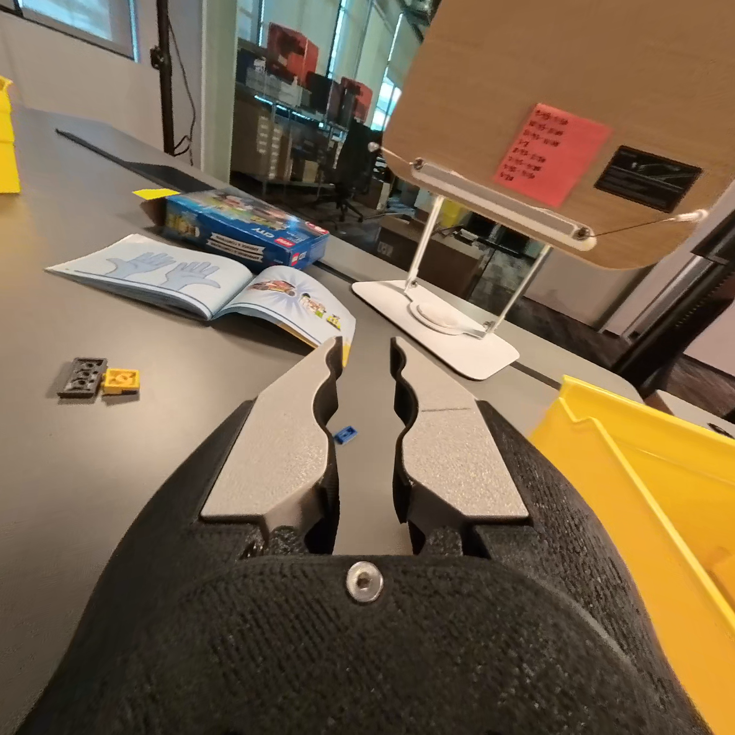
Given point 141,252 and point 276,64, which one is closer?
point 141,252

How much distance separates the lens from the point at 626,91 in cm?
28.7

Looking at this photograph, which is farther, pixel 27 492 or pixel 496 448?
pixel 27 492

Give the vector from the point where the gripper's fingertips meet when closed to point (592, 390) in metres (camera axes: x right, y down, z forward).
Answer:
(0.127, 0.026, 0.020)

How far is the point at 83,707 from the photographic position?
3.9 cm

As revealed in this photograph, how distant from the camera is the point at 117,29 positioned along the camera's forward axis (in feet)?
7.679

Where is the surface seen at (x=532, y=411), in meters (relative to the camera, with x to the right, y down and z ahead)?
(0.180, 0.048, 0.338)

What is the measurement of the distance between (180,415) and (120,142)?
30.01 inches

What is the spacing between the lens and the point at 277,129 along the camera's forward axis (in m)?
3.293

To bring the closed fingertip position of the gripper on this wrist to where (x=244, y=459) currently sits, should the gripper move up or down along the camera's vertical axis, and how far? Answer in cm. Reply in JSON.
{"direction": "down", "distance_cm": 3.6}

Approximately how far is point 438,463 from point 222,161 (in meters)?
4.027

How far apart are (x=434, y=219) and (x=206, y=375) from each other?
35.3cm

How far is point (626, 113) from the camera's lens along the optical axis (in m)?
0.289

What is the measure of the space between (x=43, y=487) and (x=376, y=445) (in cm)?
17.8

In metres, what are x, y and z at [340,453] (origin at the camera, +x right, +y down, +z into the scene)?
(-0.018, 0.059, 0.211)

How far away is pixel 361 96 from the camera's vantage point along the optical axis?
14.414 feet

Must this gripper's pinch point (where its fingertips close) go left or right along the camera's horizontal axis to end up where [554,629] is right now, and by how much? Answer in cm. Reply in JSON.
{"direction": "right", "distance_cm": 2.8}

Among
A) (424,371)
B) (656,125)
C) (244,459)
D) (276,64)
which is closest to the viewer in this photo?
(244,459)

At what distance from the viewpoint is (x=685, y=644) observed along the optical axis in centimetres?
8.9

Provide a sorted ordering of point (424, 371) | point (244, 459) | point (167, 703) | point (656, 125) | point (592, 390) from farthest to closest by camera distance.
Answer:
1. point (656, 125)
2. point (592, 390)
3. point (424, 371)
4. point (244, 459)
5. point (167, 703)

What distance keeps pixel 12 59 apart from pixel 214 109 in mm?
1323

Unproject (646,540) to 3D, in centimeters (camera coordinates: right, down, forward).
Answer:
(9.7, 6.0, 10.8)

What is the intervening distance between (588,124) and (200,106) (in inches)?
139.26

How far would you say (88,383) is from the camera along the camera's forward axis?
187 millimetres

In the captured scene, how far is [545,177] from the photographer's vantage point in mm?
320

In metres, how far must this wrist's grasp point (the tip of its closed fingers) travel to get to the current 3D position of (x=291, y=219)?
0.367

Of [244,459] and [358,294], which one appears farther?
[358,294]
